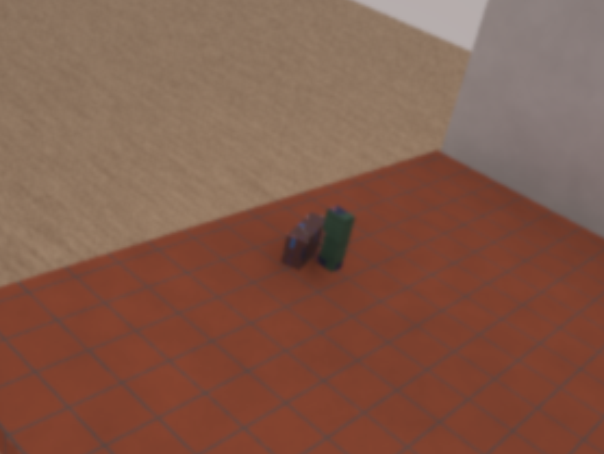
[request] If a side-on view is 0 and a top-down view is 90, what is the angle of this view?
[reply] 30 deg
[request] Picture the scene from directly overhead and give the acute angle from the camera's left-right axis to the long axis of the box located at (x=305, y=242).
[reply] 66 deg
